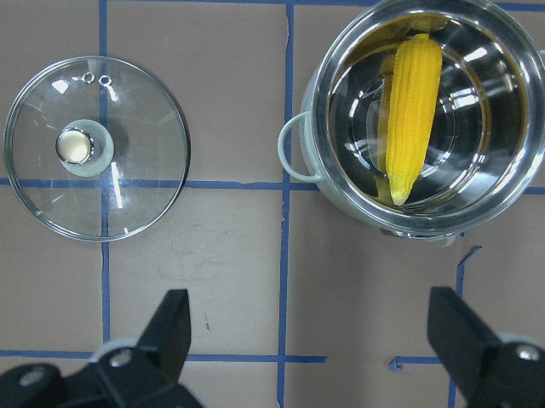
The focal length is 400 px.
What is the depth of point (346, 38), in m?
0.381
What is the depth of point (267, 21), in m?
0.509
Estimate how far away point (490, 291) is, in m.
0.541
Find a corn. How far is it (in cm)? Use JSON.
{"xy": [417, 65], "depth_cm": 42.4}
